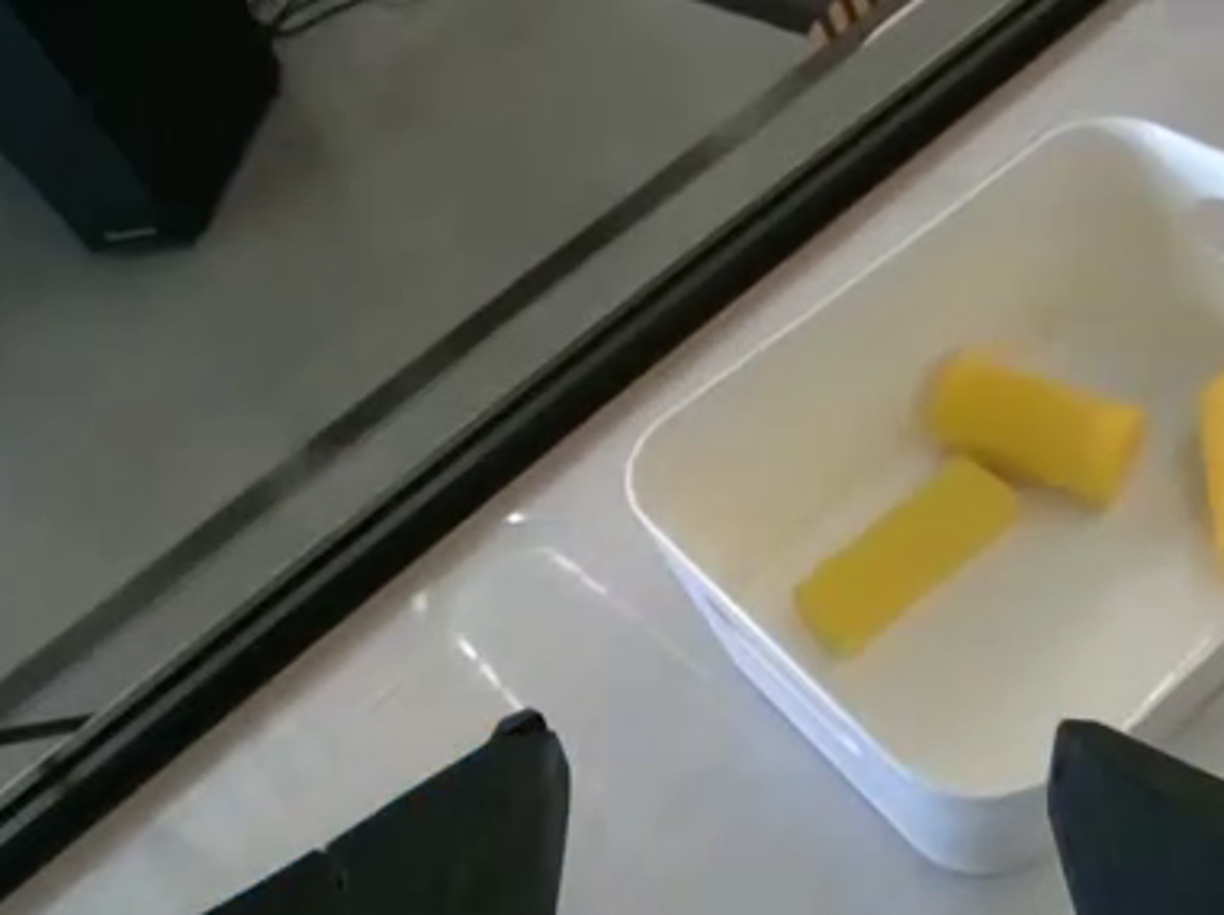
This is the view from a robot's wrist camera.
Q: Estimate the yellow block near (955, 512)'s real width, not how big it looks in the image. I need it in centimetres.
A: 2.7 cm.
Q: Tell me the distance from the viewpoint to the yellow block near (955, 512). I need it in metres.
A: 0.327 m.
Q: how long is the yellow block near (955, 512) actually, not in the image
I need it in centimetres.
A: 7.6 cm.
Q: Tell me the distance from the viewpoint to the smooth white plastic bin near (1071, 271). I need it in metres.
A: 0.342 m.
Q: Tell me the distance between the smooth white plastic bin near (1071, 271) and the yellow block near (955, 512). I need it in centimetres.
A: 9.2 cm.
